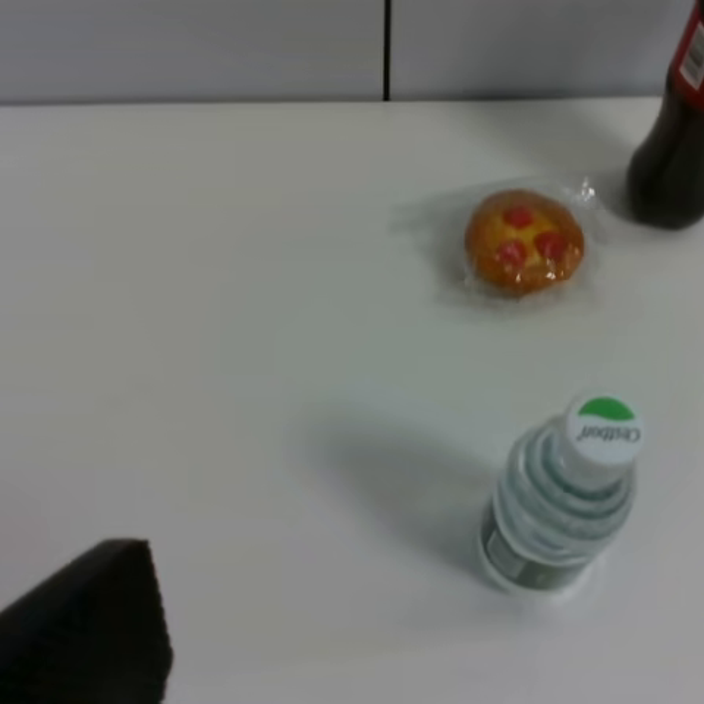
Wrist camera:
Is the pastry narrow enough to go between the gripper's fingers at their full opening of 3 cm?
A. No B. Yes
A
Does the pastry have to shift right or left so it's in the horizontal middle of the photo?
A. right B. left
B
